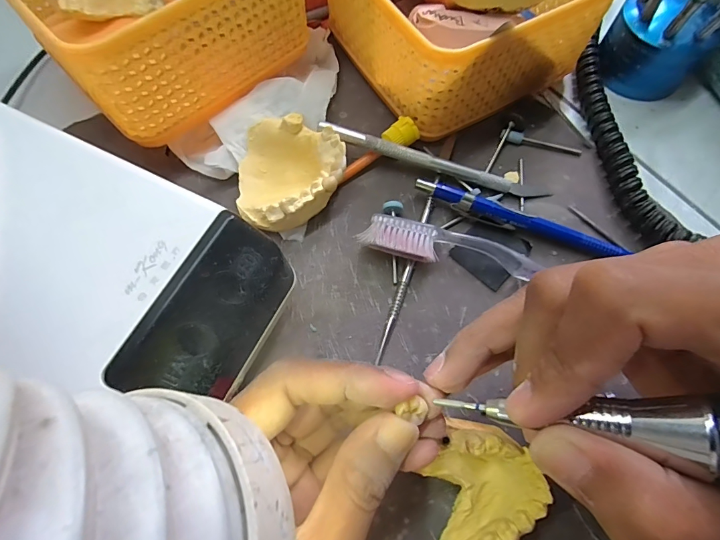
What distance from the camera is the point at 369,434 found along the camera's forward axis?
0.132 metres

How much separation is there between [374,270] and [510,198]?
0.091 meters

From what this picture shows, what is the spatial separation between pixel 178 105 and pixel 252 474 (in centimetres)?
20.3

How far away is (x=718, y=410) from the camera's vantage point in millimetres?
92

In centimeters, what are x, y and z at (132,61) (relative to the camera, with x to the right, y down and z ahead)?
(-10.3, -9.5, 17.8)

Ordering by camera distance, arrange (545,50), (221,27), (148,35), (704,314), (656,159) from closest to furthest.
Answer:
1. (704,314)
2. (148,35)
3. (221,27)
4. (545,50)
5. (656,159)

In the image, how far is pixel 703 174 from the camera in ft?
0.777

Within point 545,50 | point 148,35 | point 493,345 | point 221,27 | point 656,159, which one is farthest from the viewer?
point 656,159

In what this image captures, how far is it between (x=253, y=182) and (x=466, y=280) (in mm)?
131

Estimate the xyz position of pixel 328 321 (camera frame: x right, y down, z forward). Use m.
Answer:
(-0.016, 0.027, 0.204)

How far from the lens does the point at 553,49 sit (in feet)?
0.741

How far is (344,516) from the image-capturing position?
0.394 feet

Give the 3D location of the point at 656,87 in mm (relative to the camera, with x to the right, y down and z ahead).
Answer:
(189, -116, 251)

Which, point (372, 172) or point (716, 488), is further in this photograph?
point (372, 172)

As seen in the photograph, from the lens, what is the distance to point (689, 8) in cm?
21.1

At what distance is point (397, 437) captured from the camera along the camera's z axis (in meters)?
0.132

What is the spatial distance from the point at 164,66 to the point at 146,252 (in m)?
0.105

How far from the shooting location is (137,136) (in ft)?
0.691

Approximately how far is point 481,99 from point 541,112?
1.93 inches

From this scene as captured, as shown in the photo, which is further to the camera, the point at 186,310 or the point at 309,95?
the point at 309,95

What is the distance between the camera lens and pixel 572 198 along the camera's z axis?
0.229 metres

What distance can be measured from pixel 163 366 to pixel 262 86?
173mm

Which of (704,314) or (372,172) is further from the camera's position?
(372,172)
